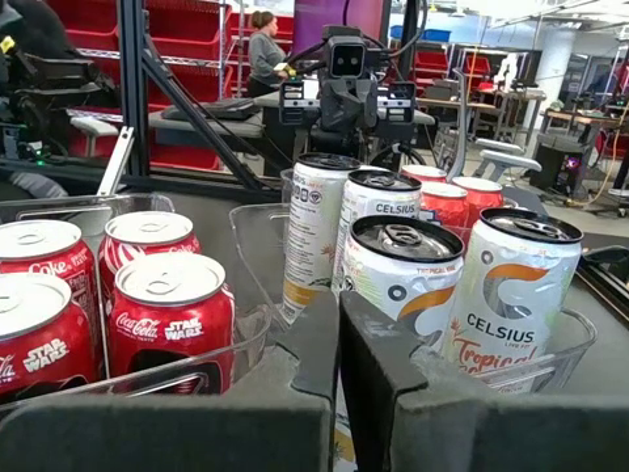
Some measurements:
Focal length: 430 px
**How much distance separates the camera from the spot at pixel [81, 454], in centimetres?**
About 3.4 cm

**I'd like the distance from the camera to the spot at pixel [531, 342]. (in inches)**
About 10.3 in

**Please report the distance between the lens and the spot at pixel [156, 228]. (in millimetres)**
About 268 mm

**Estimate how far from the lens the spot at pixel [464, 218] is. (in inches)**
About 16.8 in

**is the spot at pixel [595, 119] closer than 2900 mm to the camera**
No

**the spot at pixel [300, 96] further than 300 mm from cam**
Yes

